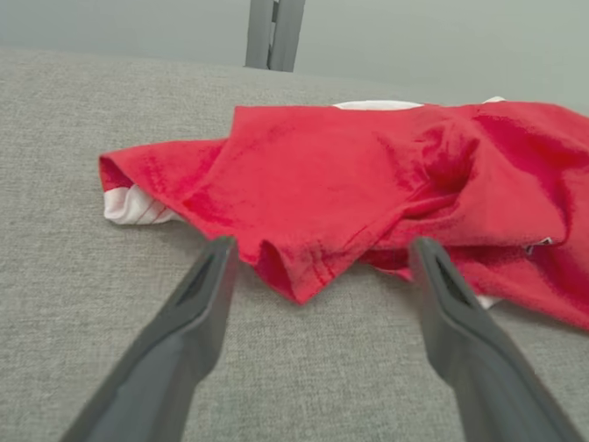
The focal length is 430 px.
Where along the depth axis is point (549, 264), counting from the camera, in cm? about 19.4 centimeters
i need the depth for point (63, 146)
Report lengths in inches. about 8.9 inches
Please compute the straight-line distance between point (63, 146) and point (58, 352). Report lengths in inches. about 4.9 inches
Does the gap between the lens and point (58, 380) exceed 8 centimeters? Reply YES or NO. YES
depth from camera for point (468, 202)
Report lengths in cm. about 17.9 centimeters
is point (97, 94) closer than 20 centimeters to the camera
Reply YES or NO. NO
